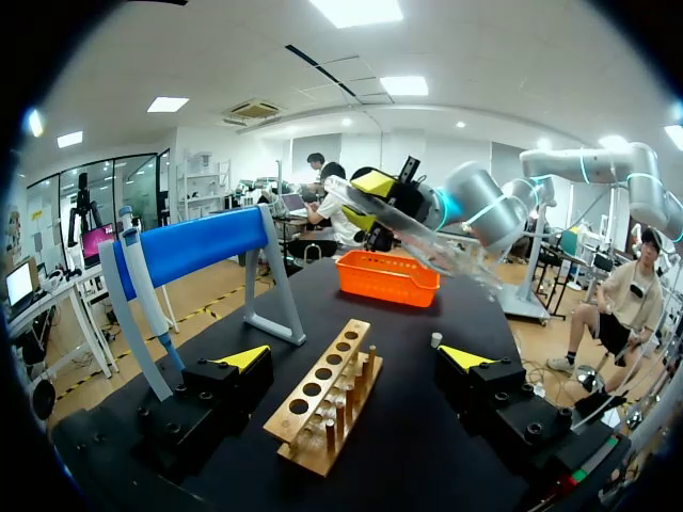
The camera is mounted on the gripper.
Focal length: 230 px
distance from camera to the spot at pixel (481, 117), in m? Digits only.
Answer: 2.729
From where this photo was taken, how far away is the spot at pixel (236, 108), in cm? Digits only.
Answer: 288.6
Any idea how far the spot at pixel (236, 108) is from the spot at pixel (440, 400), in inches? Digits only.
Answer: 179.1
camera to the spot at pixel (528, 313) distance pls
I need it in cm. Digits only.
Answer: 172.5
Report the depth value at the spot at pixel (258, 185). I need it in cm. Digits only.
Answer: 268.0
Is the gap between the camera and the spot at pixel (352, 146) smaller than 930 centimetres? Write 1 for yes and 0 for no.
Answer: 1
